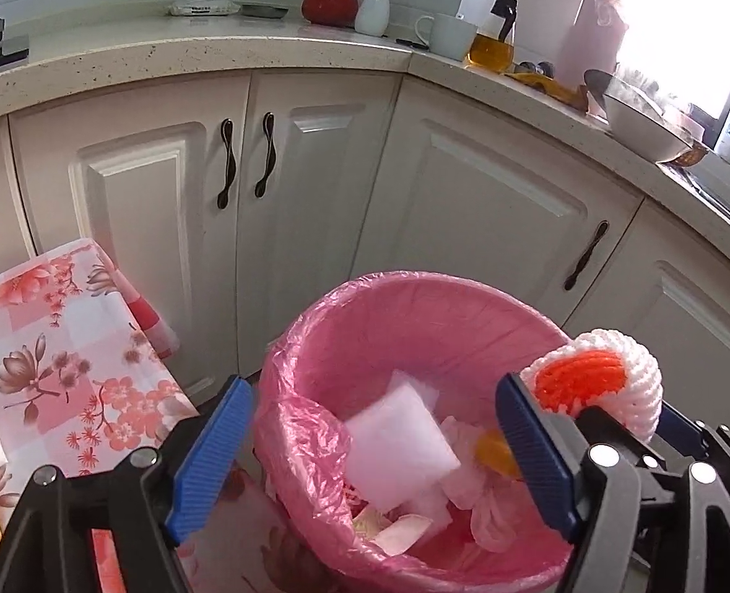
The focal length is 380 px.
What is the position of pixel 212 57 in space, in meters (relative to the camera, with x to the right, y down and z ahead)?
(-0.161, -0.247, 0.319)

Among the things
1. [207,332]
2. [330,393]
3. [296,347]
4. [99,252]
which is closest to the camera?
[296,347]

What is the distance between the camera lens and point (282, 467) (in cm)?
16.6

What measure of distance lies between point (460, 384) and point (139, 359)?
0.29 metres

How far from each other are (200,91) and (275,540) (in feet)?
1.44

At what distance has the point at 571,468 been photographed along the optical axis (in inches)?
2.73

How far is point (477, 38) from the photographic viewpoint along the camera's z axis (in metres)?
0.64

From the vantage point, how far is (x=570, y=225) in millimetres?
511

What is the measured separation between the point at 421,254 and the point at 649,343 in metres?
0.45

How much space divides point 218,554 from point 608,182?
1.952ft

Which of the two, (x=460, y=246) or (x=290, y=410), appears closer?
(x=290, y=410)

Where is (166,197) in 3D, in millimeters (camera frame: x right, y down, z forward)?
(-250, -121, 422)

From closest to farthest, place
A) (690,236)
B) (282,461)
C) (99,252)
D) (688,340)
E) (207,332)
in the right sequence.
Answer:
(282,461) < (99,252) < (690,236) < (688,340) < (207,332)

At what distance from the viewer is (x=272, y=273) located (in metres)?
0.69

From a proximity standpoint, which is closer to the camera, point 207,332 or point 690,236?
point 690,236

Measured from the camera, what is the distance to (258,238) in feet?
1.97

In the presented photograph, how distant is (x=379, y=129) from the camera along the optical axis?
65.1 centimetres

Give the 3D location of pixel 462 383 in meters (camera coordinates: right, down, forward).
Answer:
(0.095, 0.085, 0.359)

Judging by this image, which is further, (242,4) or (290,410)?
(242,4)

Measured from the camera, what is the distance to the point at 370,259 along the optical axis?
833 mm

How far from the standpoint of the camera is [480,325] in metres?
0.32

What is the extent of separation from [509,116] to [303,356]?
0.49 m

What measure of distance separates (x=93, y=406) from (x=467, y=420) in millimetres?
331
